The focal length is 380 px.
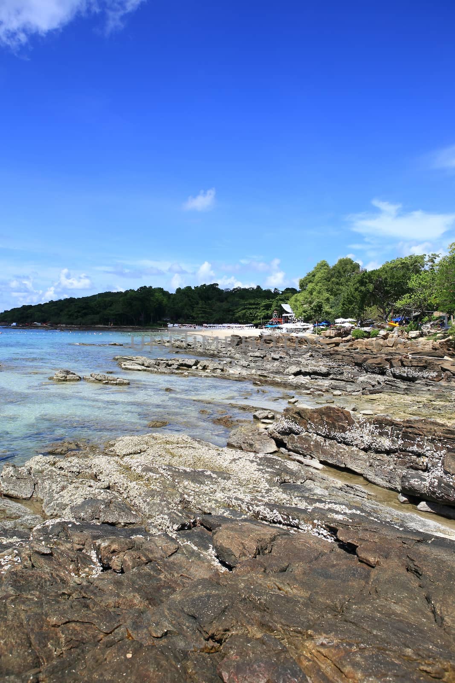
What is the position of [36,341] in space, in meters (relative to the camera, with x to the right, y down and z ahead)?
(-37.11, -0.04, 74.44)

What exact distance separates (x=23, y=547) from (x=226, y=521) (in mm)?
2992

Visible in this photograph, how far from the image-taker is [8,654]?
3.36m

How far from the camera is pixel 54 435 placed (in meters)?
12.9

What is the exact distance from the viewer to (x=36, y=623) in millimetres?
3672

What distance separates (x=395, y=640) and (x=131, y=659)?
91.4 inches

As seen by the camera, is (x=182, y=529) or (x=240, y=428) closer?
(x=182, y=529)

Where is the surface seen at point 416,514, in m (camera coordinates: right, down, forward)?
(3.92, 3.59, 7.97)

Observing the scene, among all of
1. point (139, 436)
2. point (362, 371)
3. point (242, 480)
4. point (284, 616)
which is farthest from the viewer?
point (362, 371)

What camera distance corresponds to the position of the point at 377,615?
376 centimetres

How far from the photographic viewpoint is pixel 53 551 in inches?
207

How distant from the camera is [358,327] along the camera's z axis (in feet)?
217

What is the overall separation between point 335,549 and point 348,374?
25212 millimetres

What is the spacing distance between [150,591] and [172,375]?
2576 centimetres

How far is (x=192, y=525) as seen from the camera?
21.4 feet

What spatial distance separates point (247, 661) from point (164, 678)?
2.29ft

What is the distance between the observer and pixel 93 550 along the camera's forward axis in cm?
541

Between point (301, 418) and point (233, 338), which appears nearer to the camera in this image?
point (301, 418)

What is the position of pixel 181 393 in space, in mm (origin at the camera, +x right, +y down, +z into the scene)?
(-2621, 3001, 22062)

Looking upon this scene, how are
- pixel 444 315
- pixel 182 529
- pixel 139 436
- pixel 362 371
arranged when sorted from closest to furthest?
pixel 182 529 → pixel 139 436 → pixel 362 371 → pixel 444 315

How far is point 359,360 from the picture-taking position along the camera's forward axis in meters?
33.0

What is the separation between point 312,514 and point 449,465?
12.3 ft

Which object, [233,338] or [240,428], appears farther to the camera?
[233,338]
